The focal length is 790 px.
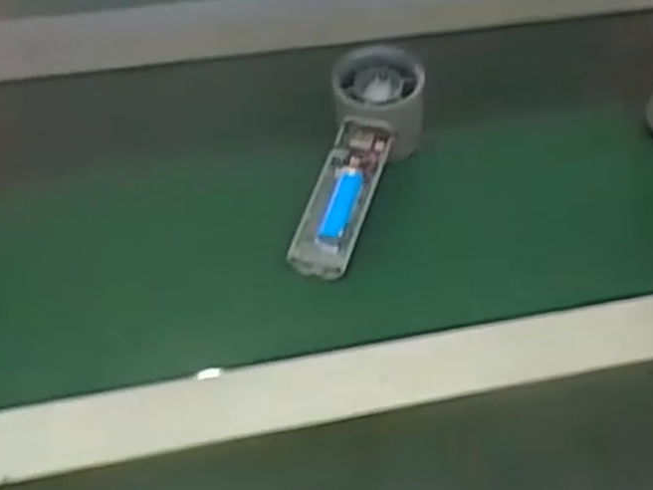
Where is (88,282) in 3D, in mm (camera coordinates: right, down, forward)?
(-169, 27, 571)

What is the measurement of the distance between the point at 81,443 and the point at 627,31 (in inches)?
18.37

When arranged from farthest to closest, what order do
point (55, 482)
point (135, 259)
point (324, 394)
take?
point (135, 259) > point (324, 394) > point (55, 482)

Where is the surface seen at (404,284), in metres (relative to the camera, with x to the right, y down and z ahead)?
(0.064, 0.032, 0.649)

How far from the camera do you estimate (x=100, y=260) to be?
0.58 meters

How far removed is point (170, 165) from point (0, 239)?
5.29 inches

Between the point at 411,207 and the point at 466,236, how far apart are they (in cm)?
5.1

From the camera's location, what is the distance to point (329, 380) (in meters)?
0.40

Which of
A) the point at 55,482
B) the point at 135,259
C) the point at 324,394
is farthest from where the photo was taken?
the point at 135,259

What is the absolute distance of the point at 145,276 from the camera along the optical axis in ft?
1.96

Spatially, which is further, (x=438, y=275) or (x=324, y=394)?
(x=438, y=275)

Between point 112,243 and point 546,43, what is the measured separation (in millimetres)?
360

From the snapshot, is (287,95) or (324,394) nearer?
(324,394)

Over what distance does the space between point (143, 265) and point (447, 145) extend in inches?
10.12

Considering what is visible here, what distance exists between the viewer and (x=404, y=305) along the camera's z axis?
649 millimetres

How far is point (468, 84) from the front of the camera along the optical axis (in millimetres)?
629

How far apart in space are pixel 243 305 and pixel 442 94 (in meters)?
0.23

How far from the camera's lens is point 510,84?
2.037ft

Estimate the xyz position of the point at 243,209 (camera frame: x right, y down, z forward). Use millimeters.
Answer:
(-66, -28, 636)

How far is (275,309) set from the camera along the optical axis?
0.64 metres

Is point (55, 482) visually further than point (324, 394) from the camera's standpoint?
No

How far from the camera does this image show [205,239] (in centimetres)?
62.0

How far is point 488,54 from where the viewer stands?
2.032ft
